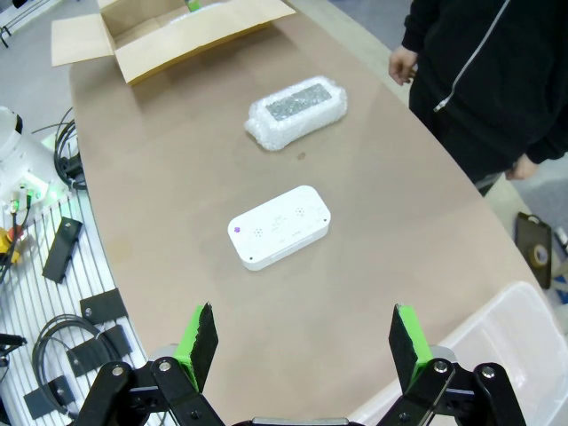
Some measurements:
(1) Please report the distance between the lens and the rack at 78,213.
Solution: 65.6 centimetres.
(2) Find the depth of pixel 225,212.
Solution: 49.1 centimetres.
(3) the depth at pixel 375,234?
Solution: 47.5 centimetres.
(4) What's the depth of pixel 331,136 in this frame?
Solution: 54.2 centimetres.
